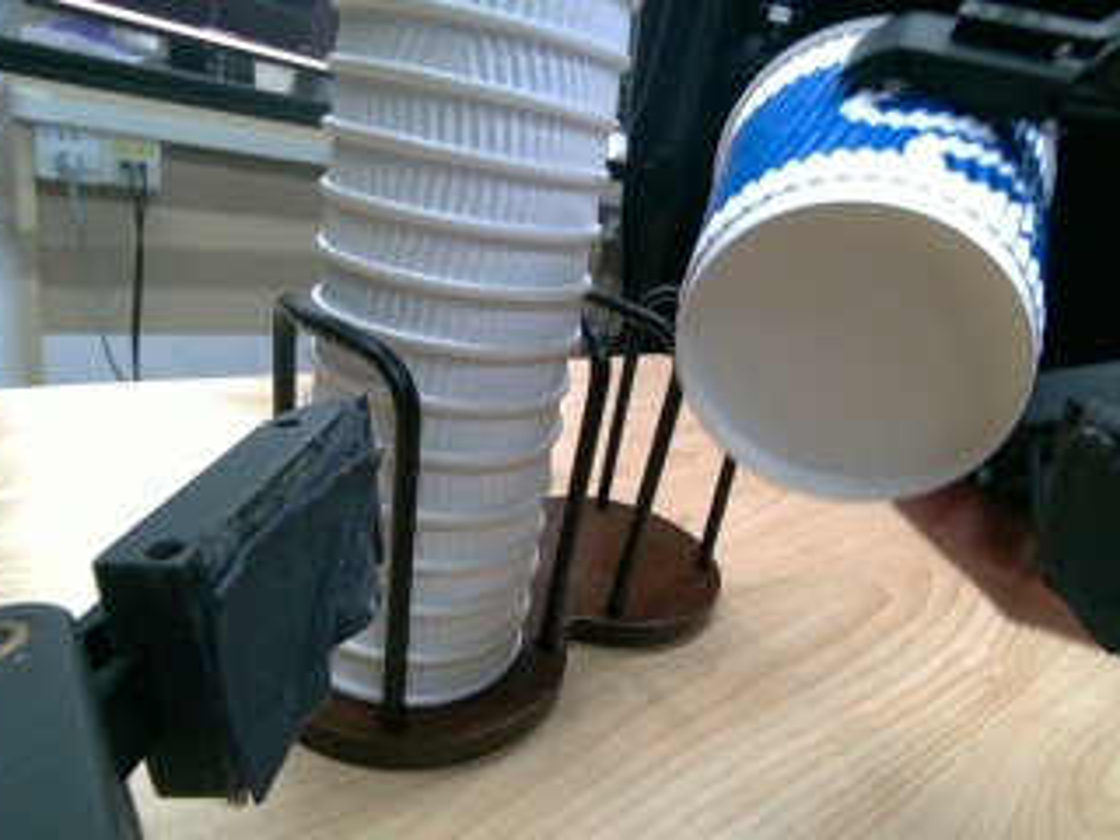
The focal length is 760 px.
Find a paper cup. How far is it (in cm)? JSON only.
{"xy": [862, 309], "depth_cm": 11.6}
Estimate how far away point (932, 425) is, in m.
0.124
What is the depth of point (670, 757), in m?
0.253
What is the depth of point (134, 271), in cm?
132.6
